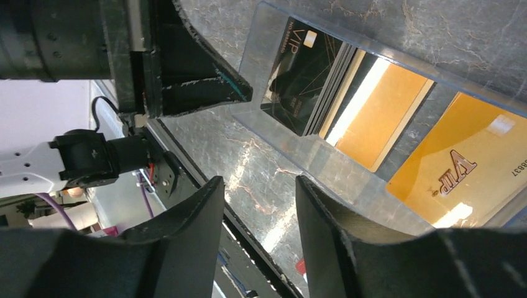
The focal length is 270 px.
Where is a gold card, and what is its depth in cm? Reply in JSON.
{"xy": [460, 177], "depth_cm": 17.6}
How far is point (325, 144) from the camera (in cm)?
25.0
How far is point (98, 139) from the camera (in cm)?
42.1
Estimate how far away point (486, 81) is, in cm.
16.4
